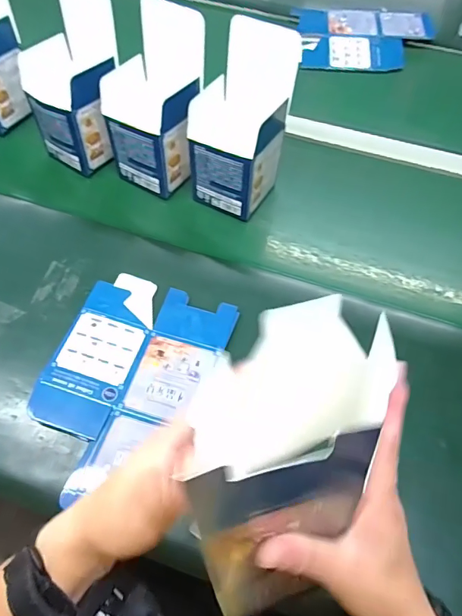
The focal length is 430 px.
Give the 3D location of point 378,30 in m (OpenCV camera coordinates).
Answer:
(0.241, -0.453, 0.725)

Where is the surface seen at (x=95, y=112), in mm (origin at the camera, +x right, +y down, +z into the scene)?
(-165, -237, 528)

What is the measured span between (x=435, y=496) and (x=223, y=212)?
390 mm

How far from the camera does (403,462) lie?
1.370 feet

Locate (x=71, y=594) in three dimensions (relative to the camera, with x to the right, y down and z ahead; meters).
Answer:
(-0.090, 0.163, 0.236)

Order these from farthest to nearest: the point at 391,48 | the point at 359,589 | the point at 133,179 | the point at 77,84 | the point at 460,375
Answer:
the point at 391,48, the point at 133,179, the point at 77,84, the point at 460,375, the point at 359,589

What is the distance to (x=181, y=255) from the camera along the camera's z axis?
0.55 m

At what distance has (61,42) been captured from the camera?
53.1cm

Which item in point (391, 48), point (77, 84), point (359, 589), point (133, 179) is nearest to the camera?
point (359, 589)

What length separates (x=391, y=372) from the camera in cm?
19.6

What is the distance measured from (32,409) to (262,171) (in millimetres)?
360

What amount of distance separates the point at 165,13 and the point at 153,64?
5.6cm

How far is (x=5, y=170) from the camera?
0.65 meters

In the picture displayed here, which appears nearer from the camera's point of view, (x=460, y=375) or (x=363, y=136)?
(x=460, y=375)

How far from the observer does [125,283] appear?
483mm

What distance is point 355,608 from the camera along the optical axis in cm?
22.8

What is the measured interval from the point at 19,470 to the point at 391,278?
443mm

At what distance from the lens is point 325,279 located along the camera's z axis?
1.674ft

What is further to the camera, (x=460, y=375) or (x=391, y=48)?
(x=391, y=48)

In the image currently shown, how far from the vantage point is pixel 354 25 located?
0.73m

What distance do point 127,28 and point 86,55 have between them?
0.10 metres

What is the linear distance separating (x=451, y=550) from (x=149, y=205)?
1.625 feet
